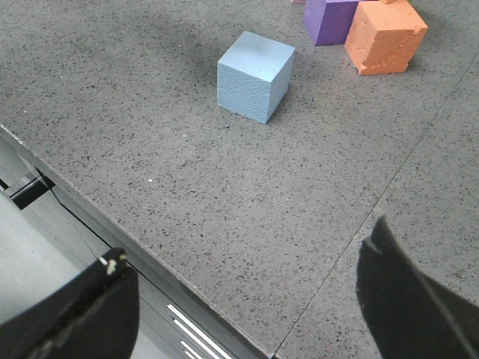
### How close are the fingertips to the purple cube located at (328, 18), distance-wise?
0.42m

